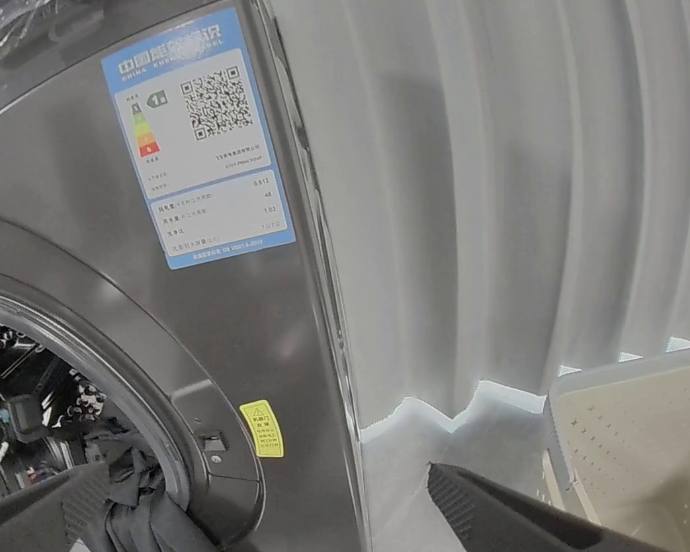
How far is the spot at pixel 309,243 from me, looking through this camera? 168 mm
By what amount is the spot at pixel 167,381 deeper than the spot at pixel 108,255? 45 mm
the spot at pixel 331,151 further than 1000 mm from cam
(yes/no) no
In this photo, does the spot at pixel 419,218 lie less than 1000 mm from the point the shot was taken from? (yes/no) yes
